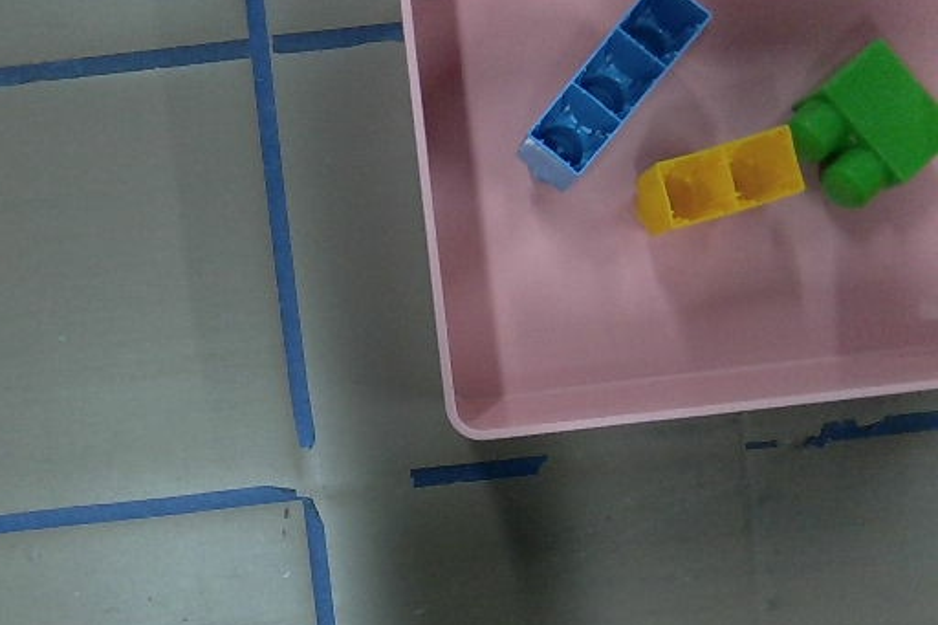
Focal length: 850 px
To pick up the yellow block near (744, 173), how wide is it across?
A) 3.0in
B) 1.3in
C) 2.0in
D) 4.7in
B
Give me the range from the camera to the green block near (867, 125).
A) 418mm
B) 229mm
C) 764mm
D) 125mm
A
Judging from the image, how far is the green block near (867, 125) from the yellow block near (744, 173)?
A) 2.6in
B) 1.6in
A
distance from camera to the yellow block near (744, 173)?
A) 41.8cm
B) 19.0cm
A
